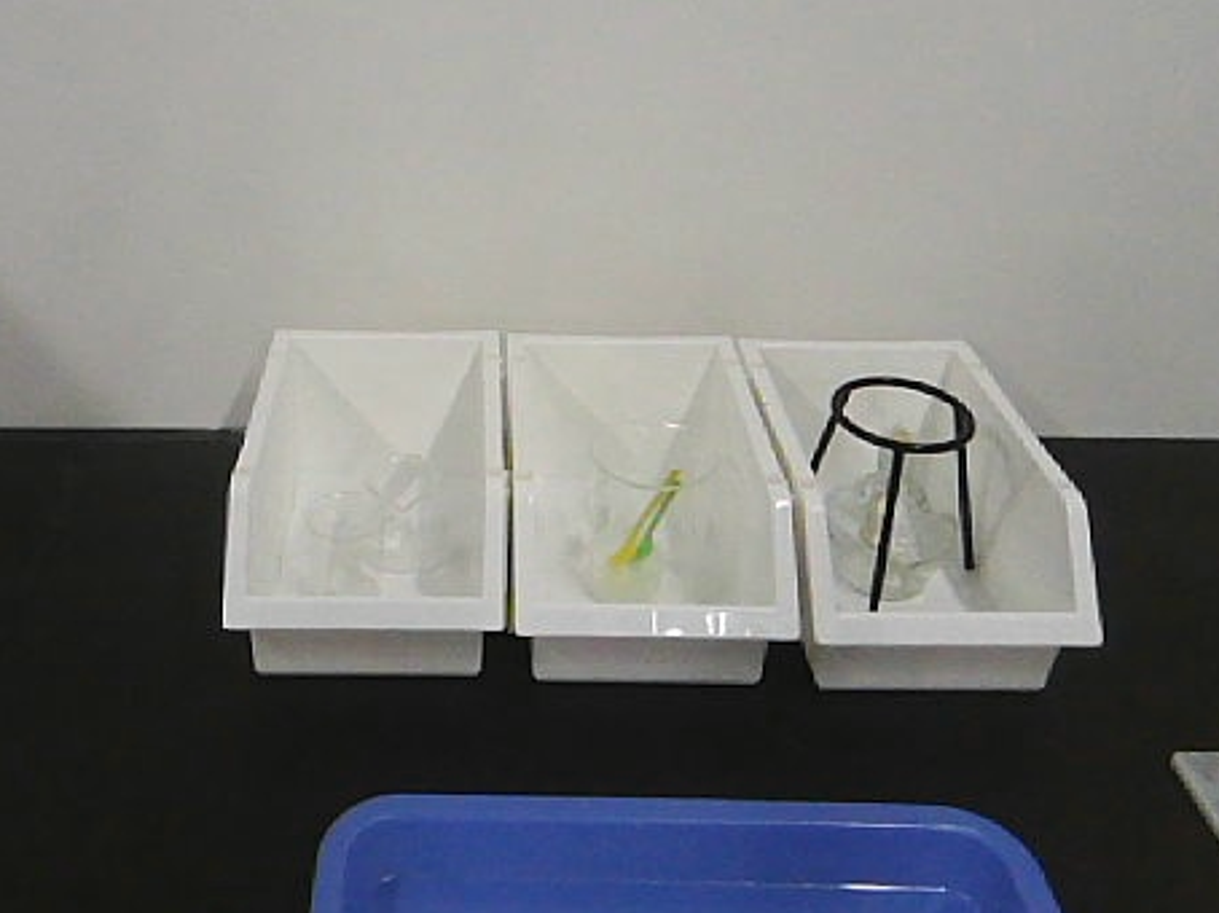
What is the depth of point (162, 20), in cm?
87.5
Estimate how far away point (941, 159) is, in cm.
91.5
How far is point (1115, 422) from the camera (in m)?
0.994
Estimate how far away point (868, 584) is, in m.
0.834
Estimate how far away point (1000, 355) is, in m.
0.974
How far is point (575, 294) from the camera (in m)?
0.956
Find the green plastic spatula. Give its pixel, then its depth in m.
(643, 541), 0.827 m
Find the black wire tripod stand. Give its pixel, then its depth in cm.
(847, 390), 89.5 cm
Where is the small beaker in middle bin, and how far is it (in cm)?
(629, 460), 91.1 cm
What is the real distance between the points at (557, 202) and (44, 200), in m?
0.360
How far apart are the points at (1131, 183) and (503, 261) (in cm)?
44.1
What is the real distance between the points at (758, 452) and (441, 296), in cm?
27.6
